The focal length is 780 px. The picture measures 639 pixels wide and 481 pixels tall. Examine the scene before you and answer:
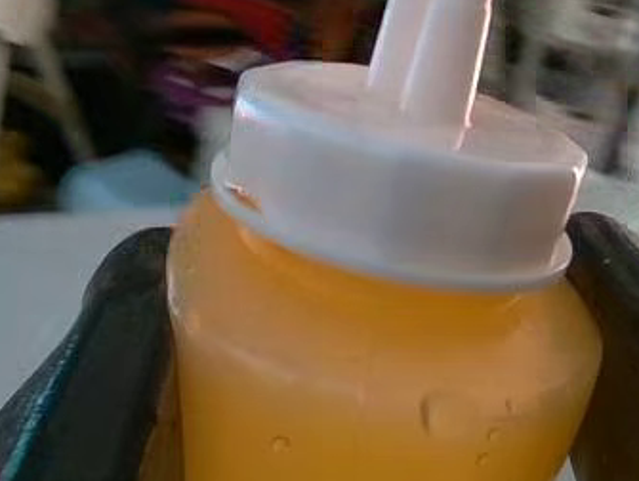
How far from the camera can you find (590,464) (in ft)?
0.271

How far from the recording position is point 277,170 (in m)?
0.066

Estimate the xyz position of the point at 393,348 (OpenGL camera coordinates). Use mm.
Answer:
(6, -9, -67)

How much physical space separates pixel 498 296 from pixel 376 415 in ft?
0.050

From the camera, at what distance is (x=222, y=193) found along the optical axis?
0.232 ft

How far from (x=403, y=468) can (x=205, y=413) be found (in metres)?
0.018

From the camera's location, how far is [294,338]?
0.066 m

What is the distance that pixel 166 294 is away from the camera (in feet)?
0.242

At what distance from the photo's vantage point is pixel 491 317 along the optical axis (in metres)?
0.071

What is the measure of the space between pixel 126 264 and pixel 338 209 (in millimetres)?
25

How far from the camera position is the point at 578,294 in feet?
0.268

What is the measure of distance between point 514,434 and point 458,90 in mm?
31

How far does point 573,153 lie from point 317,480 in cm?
3.8

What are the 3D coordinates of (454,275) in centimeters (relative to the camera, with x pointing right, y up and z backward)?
(1.1, -0.3, -6.5)

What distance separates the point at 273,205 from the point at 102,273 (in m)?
0.021

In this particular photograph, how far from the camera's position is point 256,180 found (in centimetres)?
6.8

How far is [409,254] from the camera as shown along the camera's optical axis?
65mm

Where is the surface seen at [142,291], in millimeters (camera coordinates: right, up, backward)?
(-17, -5, -74)
